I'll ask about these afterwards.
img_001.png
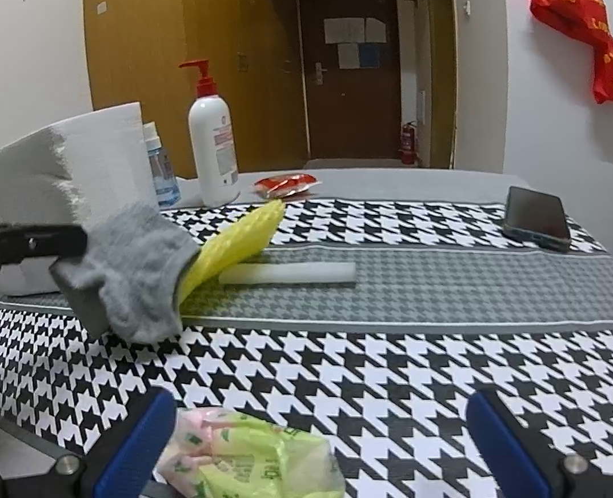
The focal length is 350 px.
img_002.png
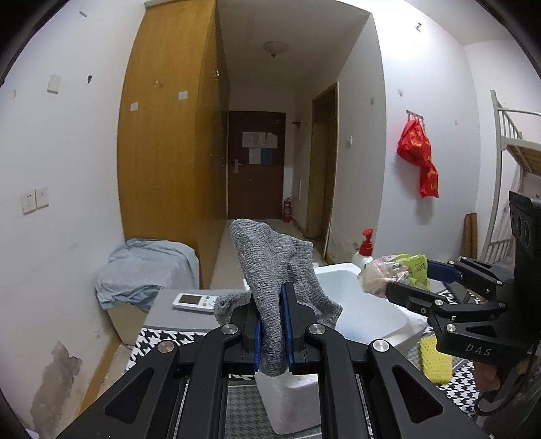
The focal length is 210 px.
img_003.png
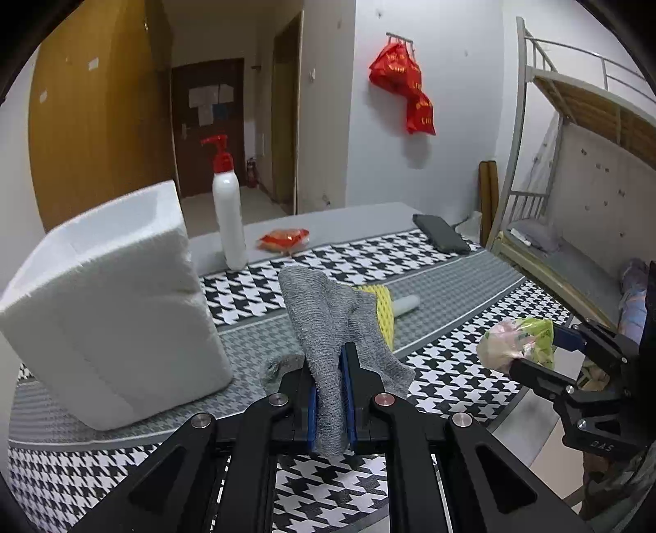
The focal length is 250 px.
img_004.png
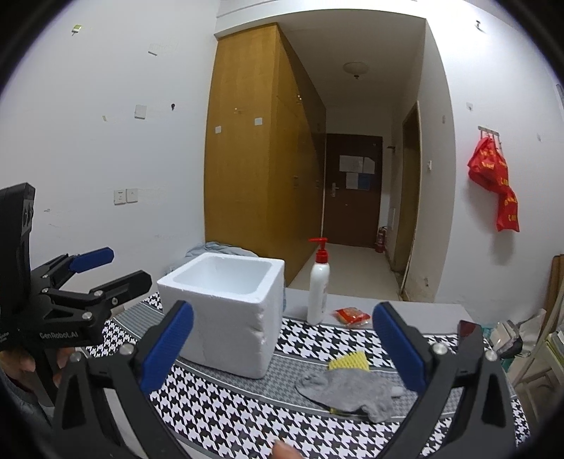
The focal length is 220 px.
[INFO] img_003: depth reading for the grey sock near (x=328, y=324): 10.6cm
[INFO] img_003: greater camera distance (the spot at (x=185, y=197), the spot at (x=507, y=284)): the spot at (x=185, y=197)
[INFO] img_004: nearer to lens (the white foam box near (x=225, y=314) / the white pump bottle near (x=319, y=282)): the white foam box
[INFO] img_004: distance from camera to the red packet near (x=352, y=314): 46.5cm
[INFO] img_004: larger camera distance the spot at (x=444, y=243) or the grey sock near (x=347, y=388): the spot at (x=444, y=243)
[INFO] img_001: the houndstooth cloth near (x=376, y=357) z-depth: 18.9cm
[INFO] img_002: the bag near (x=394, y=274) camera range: 15.0cm
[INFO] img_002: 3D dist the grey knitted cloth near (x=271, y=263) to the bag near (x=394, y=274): 11.2cm
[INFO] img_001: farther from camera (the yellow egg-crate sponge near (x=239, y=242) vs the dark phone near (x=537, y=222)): the dark phone
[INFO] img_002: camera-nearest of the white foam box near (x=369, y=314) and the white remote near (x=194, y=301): the white foam box
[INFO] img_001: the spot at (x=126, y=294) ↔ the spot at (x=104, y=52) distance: 172.5cm
